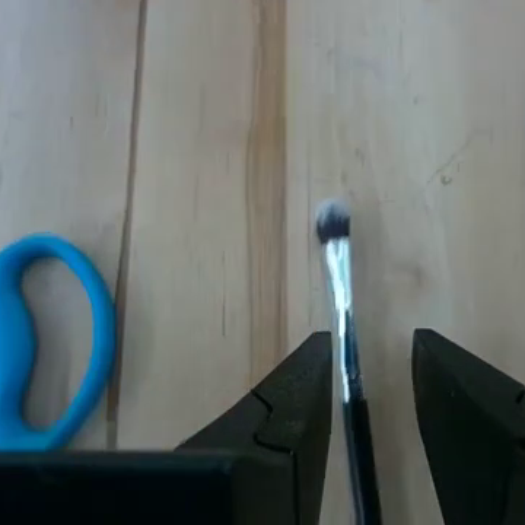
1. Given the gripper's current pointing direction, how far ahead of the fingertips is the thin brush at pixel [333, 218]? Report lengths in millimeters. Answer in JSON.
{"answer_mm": 29}
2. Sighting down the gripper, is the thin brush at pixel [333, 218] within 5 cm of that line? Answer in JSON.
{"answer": true}
